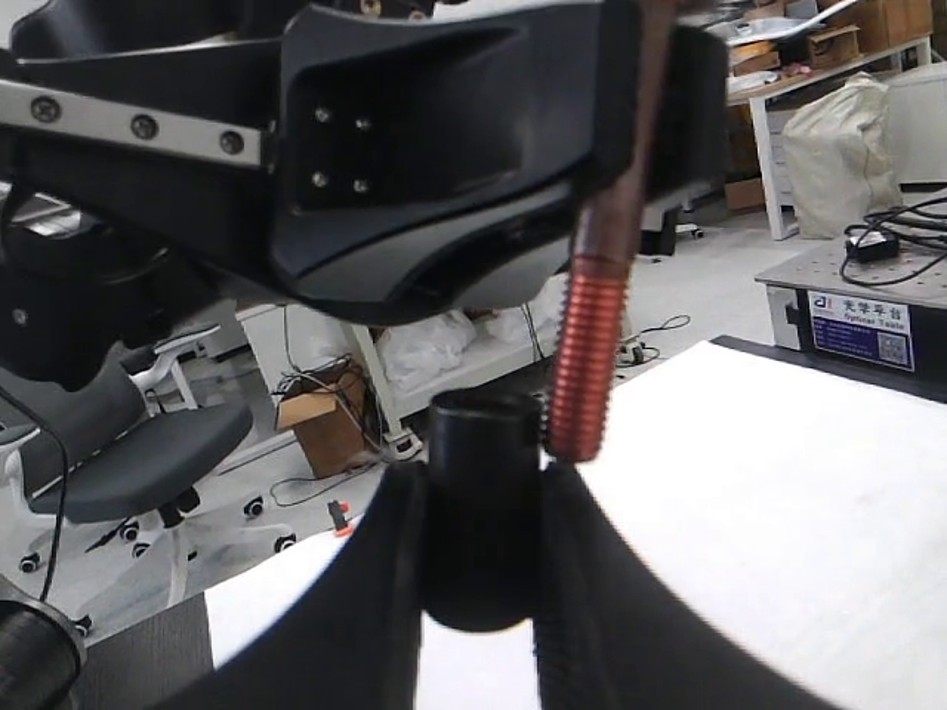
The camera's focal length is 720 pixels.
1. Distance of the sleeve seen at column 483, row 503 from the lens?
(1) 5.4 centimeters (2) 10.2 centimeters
2
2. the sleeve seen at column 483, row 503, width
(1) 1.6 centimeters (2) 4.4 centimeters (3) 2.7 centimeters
1
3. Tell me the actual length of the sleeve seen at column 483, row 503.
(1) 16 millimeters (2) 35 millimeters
2
